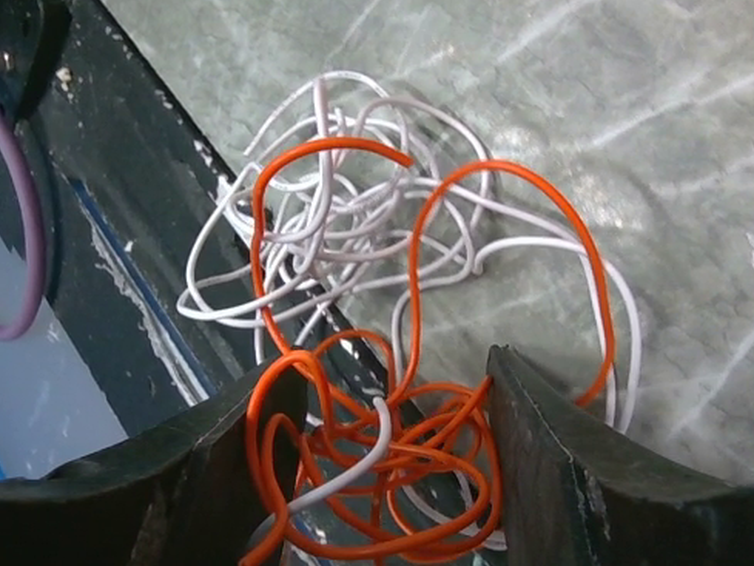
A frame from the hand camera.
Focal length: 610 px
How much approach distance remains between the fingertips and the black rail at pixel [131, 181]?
The black rail at pixel [131, 181] is 3.6 inches ahead.
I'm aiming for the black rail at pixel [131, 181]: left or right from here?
The answer is left.
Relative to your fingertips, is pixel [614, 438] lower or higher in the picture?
In the picture, pixel [614, 438] appears lower than the fingertips.
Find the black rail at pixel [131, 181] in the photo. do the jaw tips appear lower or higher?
In the photo, the jaw tips appear lower than the black rail at pixel [131, 181].
